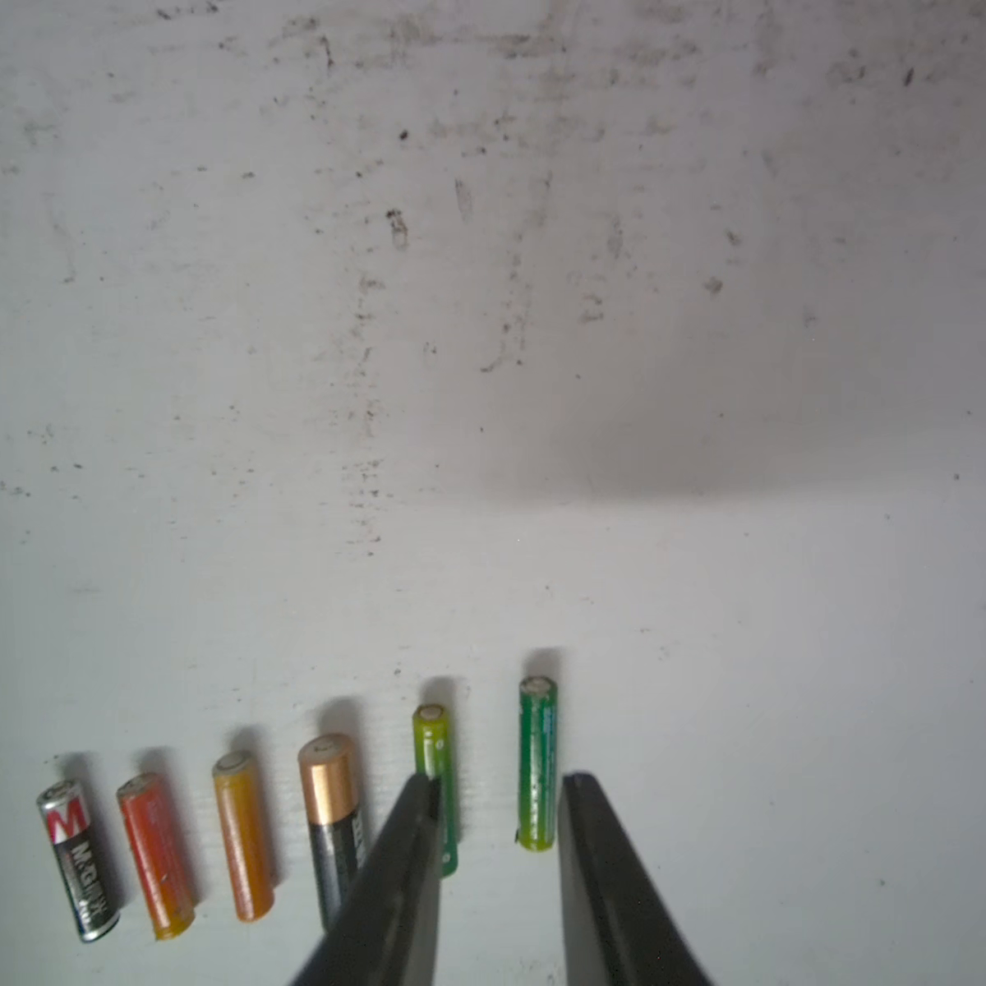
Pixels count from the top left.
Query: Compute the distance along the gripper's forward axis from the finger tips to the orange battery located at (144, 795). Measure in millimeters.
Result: 38 millimeters.
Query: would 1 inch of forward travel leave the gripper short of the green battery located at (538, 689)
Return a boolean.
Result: True
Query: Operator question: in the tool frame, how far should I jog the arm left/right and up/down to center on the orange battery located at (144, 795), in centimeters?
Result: 9.5 centimeters to the left, 5.0 centimeters down.
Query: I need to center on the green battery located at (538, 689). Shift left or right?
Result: Right.
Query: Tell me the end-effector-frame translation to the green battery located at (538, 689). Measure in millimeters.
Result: 13 millimeters to the right, 21 millimeters down, 46 millimeters forward.
